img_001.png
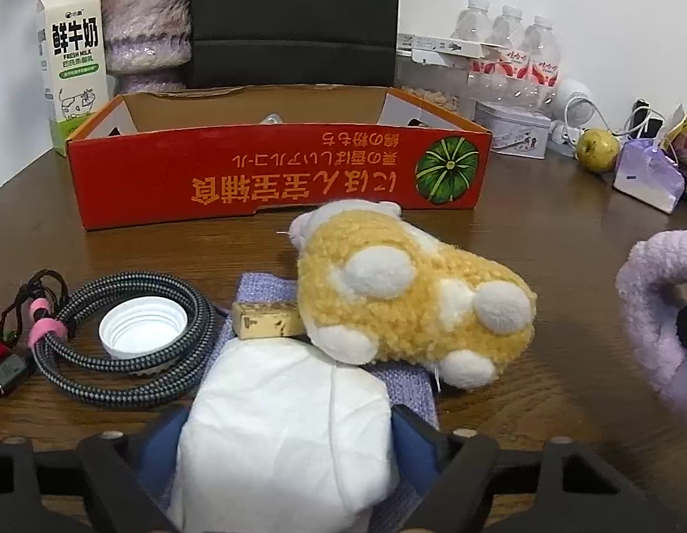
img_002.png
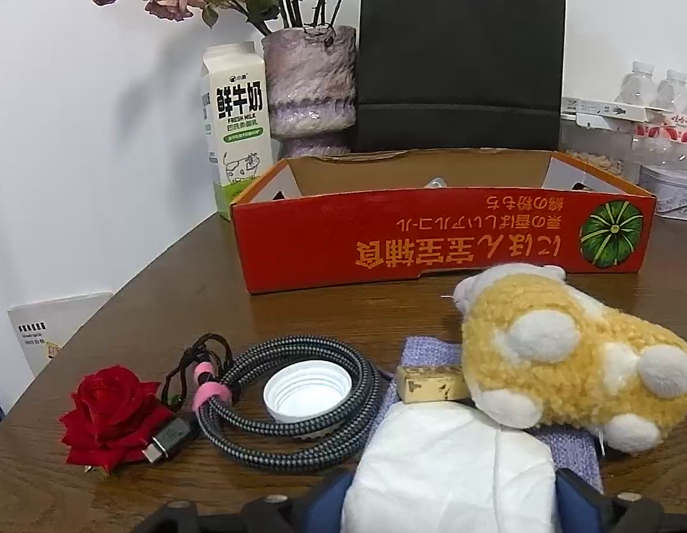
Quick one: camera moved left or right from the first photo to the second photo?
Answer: Left.
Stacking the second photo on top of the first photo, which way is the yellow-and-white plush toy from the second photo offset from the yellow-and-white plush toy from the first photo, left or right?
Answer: Right.
